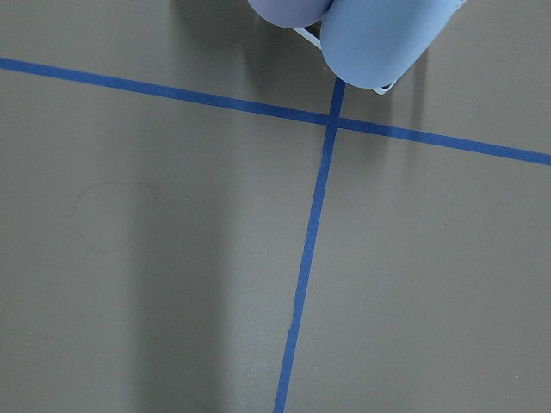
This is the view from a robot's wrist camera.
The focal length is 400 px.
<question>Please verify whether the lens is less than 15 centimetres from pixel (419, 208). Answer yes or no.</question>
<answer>no</answer>
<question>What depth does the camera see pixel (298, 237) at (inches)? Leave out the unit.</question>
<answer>15.1</answer>
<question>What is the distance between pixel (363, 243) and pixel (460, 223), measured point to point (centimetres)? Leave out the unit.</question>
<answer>9.5</answer>
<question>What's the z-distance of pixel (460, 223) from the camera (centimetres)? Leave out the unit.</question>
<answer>38.2</answer>
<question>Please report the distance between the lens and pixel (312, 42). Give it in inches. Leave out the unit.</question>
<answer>14.4</answer>
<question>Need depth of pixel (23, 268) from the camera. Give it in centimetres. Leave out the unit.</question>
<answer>38.5</answer>
